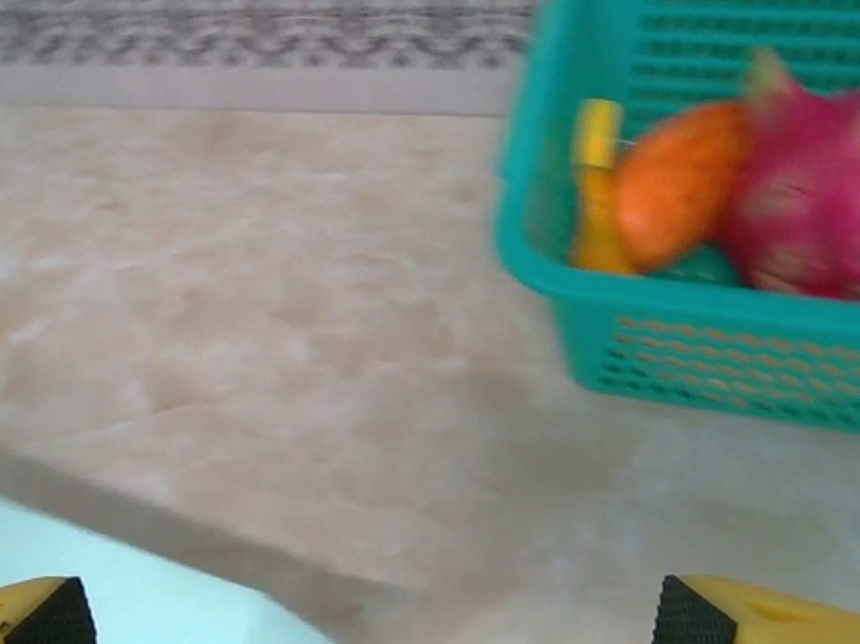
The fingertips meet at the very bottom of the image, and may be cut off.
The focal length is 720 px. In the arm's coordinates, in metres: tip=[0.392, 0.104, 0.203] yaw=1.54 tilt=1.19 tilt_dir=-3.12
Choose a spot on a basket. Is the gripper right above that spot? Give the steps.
Basket: pixel (646, 32)
Going straight down, the gripper lands: below the image
Error right in the image ≈ 0.145 m
Error up in the image ≈ 0.363 m
Image right, in the arm's axes = (cos(yaw), sin(yaw)) = (cos(1.54), sin(1.54)) = (0.031, 1.000)
Image up, in the arm's axes = (-sin(yaw), cos(yaw)) = (-1.000, 0.031)
Move = error right * image right + error up * image up = 0.145 * (0.031, 1.000) + 0.363 * (-1.000, 0.031) = (-0.359, 0.156) m
Goal = tip + move = (0.392, 0.104) + (-0.359, 0.156) = (0.033, 0.260) m
Length of the move = sqrt((-0.359)^2 + 0.156^2) = 0.391 m
Lined up (within 0.02 m)? 0.391 >= 0.02, so no
